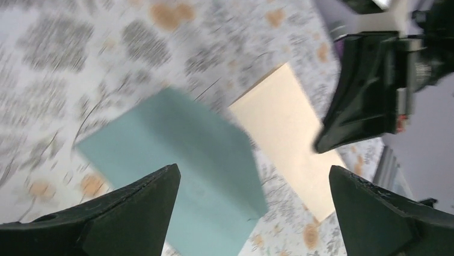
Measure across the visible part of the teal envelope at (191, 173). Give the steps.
True span ~ 22.0 cm
Edges: (129, 111), (250, 232)
Apparent span = sqrt((250 - 129)**2 + (232 - 111)**2) = 171 px
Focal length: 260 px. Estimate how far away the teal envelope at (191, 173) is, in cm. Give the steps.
Depth = focal length * true span / apparent span = 260 * 22.0 / 171 = 33.5 cm
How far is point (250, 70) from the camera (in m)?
0.450
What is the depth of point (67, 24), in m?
0.264
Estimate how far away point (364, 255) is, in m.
0.102
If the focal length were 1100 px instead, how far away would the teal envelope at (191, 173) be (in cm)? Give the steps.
Depth = focal length * true span / apparent span = 1100 * 22.0 / 171 = 141.5 cm
